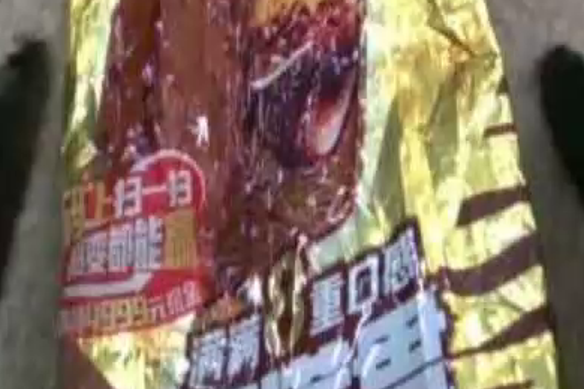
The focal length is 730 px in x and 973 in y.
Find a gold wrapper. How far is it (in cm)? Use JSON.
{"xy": [309, 350], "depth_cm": 9.6}
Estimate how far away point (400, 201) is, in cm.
9.6
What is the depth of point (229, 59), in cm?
11.2
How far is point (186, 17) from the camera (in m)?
0.117
